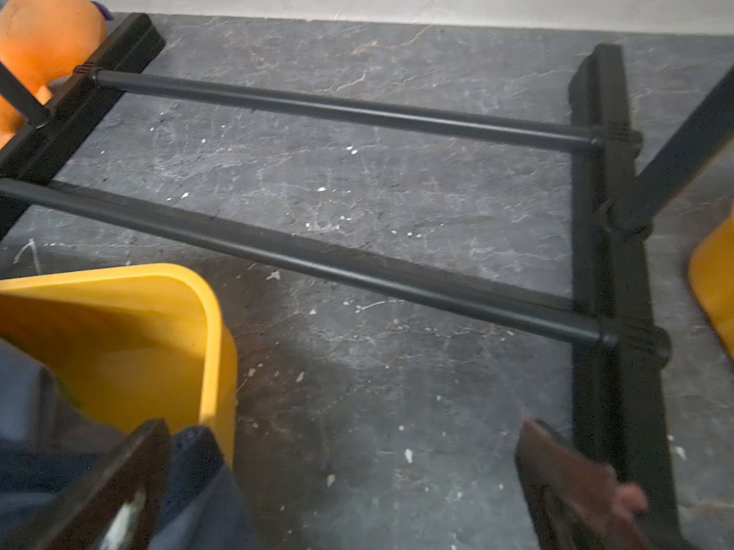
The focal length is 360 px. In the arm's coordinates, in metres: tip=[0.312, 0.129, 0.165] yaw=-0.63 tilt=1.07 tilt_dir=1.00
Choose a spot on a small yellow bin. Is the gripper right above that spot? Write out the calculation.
Small yellow bin: pixel (128, 331)
Where the gripper would land: (375, 469)
Gap right in the image ≈ -0.176 m
Gap up in the image ≈ 0.077 m
Image right, in the arm's axes = (cos(yaw), sin(yaw)) = (cos(-0.63), sin(-0.63)) = (0.808, -0.589)
Image up, in the arm's axes = (-sin(yaw), cos(yaw)) = (0.589, 0.808)
Move = gap right × image right + gap up × image up = -0.176 × (0.808, -0.589) + 0.077 × (0.589, 0.808) = (-0.097, 0.166) m
New position = tip + move = (0.312, 0.129) + (-0.097, 0.166) = (0.215, 0.295) m
Distance to move = √((-0.097)² + 0.166²) = 0.192 m
Lined up (within 0.02 m)? 0.192 ≥ 0.02, so no
